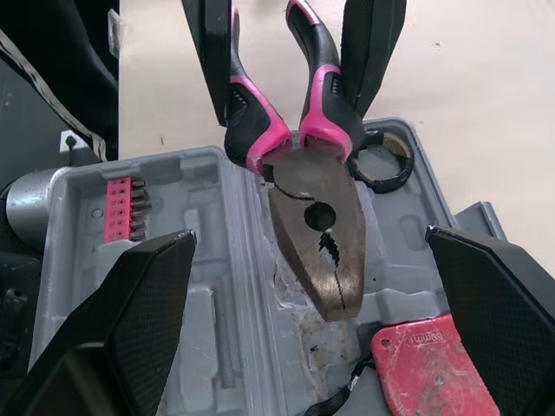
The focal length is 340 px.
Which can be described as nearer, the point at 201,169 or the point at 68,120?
the point at 201,169

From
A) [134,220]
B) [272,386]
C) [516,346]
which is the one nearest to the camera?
[516,346]

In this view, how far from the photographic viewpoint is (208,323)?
7.40 inches

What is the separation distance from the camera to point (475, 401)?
16.3cm

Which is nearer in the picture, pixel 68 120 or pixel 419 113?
pixel 419 113

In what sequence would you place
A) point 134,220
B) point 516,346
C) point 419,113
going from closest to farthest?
1. point 516,346
2. point 134,220
3. point 419,113

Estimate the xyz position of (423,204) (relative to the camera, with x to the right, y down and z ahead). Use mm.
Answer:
(94, -3, 222)

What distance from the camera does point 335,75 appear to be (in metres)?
0.130

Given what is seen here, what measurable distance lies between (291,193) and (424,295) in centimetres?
12.9

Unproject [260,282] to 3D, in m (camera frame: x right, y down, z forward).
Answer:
(-0.011, 0.043, 0.200)

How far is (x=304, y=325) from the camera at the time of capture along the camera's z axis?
19.4cm

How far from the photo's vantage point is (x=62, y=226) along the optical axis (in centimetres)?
21.6

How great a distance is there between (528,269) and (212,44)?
0.105 m

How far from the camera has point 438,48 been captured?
0.299m

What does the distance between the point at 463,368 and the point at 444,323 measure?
0.023 m

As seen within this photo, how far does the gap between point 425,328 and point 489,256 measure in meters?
0.126

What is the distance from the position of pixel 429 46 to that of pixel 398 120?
0.379 ft

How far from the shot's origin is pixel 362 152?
9.47 inches

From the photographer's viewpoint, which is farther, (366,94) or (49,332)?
(49,332)

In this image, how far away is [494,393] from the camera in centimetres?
7.1

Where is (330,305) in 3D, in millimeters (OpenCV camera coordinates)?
(14, 26, 93)

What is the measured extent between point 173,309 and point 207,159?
160 millimetres

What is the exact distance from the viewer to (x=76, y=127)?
0.823 meters
